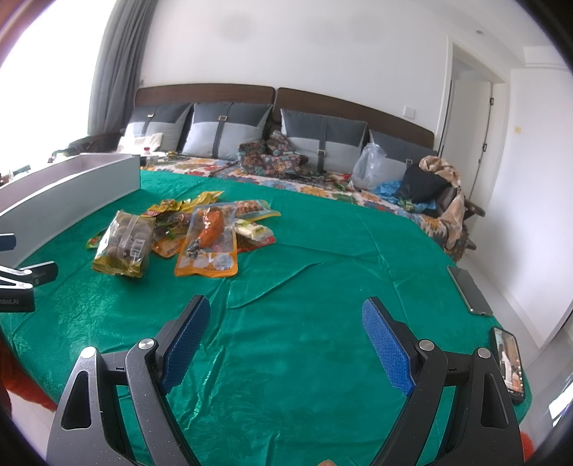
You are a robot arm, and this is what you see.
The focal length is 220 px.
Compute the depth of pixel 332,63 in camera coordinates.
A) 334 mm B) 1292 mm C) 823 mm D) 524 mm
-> B)
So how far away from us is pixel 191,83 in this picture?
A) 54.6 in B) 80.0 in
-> A)
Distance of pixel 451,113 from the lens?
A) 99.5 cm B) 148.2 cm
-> B)
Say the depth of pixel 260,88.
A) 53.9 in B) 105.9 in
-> A)
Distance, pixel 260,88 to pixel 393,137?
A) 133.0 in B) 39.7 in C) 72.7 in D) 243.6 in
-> B)
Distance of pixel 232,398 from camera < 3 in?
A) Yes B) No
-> B)
